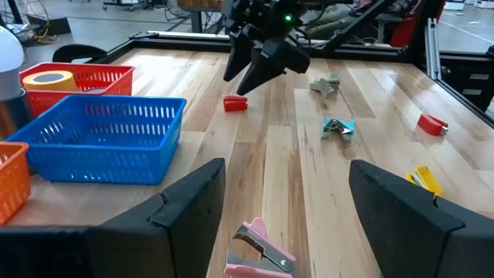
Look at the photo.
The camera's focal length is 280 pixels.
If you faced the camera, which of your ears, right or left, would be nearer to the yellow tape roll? Right
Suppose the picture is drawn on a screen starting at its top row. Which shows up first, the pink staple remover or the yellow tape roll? The yellow tape roll
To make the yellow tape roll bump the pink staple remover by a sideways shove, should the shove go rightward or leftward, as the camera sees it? Rightward
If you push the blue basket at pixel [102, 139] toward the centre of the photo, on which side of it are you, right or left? Left
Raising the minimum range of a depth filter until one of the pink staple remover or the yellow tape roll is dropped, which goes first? The pink staple remover
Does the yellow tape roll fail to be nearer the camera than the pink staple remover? Yes
